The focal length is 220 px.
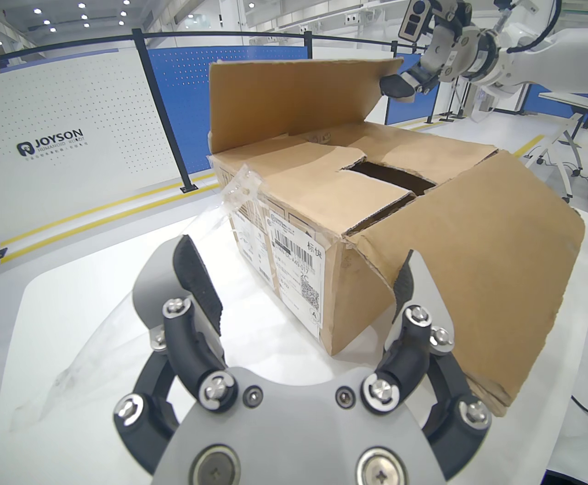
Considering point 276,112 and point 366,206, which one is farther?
point 276,112

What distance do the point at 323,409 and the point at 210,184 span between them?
224.6cm

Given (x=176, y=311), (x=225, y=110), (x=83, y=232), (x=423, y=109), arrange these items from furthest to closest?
1. (x=423, y=109)
2. (x=83, y=232)
3. (x=225, y=110)
4. (x=176, y=311)

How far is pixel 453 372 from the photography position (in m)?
0.072

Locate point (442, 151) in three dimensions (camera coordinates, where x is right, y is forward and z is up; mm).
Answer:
(195, 292, 125)

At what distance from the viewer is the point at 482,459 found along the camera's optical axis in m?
0.160

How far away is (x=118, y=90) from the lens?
4.622 ft

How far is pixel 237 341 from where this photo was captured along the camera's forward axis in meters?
0.255

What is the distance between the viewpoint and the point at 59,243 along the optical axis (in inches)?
56.44

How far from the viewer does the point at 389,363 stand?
0.068 metres

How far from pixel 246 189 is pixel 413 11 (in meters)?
0.394

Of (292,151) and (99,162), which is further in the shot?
(99,162)

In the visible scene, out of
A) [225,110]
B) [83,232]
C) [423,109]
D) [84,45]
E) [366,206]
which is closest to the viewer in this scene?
[366,206]

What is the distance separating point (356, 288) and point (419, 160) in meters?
0.207

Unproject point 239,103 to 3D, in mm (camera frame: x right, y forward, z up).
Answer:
(-68, 246, 160)

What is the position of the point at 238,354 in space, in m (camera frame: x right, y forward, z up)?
(-0.068, 0.244, -0.126)

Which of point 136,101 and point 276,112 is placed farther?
point 136,101

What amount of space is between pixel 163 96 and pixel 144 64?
0.221 metres

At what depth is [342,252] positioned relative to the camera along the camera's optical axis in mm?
145

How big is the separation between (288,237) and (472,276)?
0.439 ft

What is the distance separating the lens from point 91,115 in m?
1.386

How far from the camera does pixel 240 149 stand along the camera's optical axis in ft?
0.957

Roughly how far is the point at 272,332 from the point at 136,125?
6.650 feet
